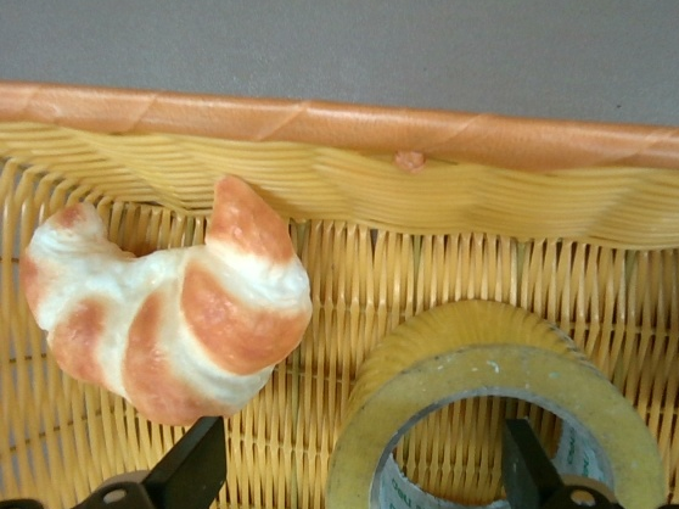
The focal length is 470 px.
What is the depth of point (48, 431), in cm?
19.0
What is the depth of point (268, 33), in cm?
17.9
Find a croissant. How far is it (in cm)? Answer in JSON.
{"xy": [164, 306], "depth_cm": 15.4}
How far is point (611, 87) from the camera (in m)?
0.176
